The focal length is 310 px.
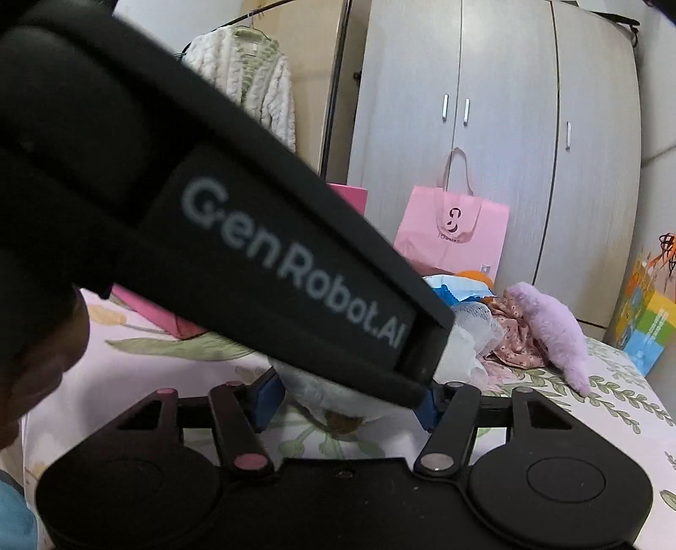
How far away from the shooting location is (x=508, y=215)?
2.632ft

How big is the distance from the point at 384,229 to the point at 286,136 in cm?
52.2

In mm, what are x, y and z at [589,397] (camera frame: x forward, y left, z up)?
(184, -195, -77)

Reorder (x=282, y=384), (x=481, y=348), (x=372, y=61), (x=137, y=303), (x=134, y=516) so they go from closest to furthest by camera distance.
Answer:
(x=134, y=516), (x=282, y=384), (x=481, y=348), (x=137, y=303), (x=372, y=61)

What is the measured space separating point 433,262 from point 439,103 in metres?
0.55

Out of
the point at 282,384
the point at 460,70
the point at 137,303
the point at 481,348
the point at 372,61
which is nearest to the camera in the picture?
the point at 282,384

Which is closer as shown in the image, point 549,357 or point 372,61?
point 549,357

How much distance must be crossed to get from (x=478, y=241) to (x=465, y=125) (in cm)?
39.8

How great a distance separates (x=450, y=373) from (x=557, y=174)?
37.97 inches

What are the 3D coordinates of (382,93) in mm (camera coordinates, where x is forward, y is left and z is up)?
(922, -137, 721)

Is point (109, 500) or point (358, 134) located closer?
point (109, 500)

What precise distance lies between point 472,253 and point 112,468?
2.953 ft

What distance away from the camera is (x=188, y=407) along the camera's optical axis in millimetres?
83

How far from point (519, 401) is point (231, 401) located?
0.284ft

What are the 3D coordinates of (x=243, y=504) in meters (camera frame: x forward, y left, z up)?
(0.045, 0.018, -0.036)

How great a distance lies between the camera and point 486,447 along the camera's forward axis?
0.14m

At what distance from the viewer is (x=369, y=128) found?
38.56 inches

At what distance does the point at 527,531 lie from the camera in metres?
0.03

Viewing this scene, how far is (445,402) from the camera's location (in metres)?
0.10

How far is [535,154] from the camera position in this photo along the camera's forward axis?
78.5 centimetres

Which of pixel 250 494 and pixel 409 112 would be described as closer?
pixel 250 494

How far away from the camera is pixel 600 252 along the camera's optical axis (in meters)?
0.77

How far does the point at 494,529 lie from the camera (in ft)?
0.12
